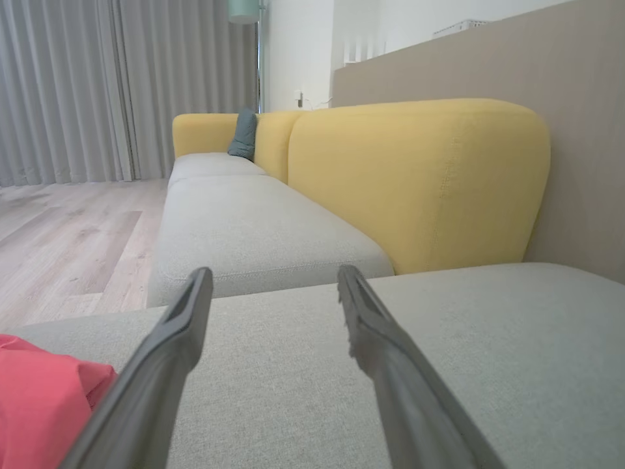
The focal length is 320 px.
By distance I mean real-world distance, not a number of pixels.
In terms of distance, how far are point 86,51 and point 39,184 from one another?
143.3 centimetres

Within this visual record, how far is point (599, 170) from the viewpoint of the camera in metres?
0.721

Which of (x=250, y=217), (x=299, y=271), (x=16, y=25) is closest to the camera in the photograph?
(x=299, y=271)

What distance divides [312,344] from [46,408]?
26.1 cm

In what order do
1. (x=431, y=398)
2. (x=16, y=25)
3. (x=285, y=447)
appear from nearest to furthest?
1. (x=431, y=398)
2. (x=285, y=447)
3. (x=16, y=25)

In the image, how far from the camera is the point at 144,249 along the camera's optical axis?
1.543m

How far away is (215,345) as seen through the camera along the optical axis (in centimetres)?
36.0

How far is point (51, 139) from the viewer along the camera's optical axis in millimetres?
2935

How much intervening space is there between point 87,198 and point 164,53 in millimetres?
1724

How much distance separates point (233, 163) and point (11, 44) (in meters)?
2.729

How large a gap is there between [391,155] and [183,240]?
55.7 cm

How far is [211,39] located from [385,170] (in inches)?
129.47

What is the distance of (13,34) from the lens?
8.491 ft

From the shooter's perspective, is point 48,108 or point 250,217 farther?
point 48,108

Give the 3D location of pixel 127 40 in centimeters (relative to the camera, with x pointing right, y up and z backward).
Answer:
(-182.7, 193.3, -297.8)

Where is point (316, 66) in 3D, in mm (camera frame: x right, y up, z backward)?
(18, 1061, -2058)

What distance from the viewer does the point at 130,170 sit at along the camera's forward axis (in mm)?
3266

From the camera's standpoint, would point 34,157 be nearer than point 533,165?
No

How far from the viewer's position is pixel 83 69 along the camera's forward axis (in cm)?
288.2

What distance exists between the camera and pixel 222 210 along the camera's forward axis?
0.939m

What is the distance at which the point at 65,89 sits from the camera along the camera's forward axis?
287.6cm

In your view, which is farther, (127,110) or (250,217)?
(127,110)

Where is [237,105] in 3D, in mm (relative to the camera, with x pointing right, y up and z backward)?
(-836, 1442, -3545)
